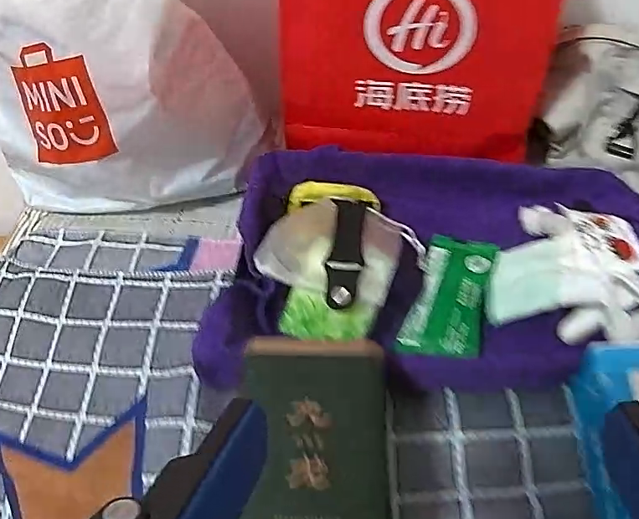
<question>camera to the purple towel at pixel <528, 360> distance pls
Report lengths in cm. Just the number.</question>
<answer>30</answer>
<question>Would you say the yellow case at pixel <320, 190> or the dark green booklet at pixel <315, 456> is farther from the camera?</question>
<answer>yellow case</answer>
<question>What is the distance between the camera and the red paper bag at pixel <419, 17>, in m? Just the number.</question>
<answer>0.36</answer>
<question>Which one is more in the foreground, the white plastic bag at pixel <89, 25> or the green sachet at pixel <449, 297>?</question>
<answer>white plastic bag</answer>
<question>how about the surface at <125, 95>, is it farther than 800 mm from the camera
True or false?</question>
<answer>false</answer>
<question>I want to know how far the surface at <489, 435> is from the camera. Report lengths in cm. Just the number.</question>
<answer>30</answer>
